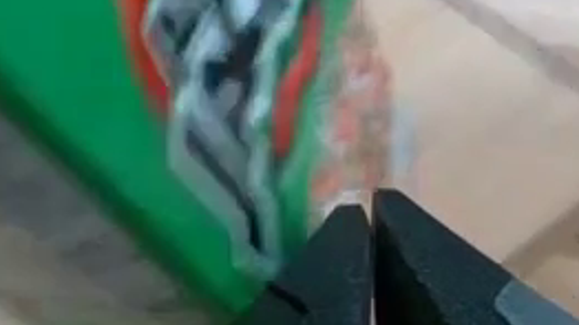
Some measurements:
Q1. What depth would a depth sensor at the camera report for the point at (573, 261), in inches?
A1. 7.3

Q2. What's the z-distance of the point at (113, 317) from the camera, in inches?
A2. 3.6

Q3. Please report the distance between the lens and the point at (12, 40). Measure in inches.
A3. 2.5

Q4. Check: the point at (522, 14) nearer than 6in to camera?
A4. No.

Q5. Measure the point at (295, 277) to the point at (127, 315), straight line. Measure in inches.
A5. 1.0

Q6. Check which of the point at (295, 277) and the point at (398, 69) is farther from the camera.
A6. point at (398, 69)

